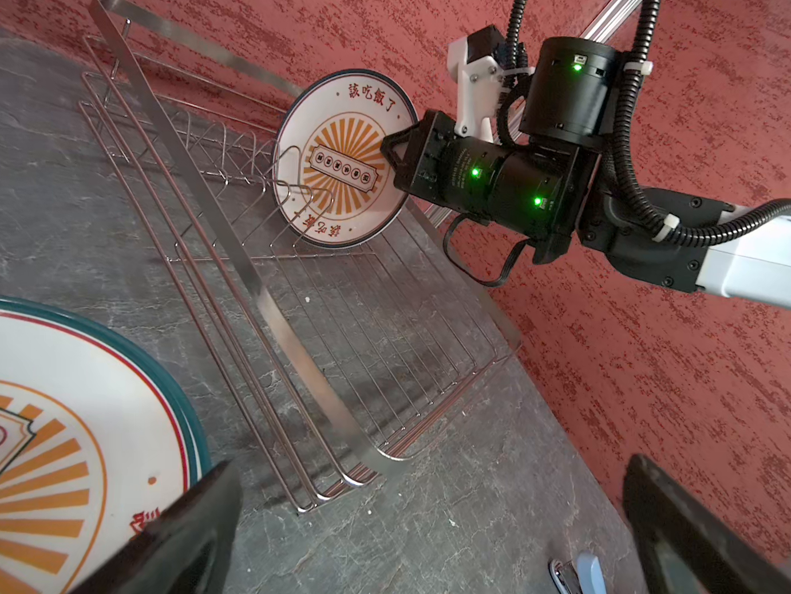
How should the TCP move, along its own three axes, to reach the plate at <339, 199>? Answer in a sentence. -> Shift 10 centimetres left, 5 centimetres down and 34 centimetres forward.
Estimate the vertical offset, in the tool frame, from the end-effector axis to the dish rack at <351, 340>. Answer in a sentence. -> Move 18 centimetres down.
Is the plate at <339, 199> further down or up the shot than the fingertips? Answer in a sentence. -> In the shot, the plate at <339, 199> appears further up.
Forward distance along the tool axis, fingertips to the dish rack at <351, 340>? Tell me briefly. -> 28 centimetres more.
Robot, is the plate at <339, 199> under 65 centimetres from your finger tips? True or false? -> true
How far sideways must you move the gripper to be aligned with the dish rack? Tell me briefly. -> 8 centimetres left, more or less.
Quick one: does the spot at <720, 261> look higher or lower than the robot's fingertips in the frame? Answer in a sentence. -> The spot at <720, 261> is higher in the frame.
